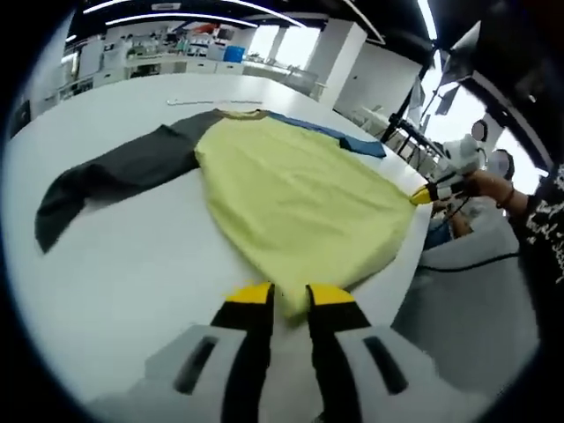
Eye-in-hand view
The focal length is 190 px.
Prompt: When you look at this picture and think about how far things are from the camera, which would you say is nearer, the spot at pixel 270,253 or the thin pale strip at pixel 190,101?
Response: The spot at pixel 270,253

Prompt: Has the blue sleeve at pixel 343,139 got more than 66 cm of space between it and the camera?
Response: No

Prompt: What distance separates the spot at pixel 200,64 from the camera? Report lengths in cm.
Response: 151.3 cm

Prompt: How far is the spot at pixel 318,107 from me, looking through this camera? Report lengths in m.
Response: 0.716 m

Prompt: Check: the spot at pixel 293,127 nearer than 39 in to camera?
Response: Yes

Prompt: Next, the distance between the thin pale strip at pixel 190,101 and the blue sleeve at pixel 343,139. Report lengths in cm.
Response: 41.3 cm

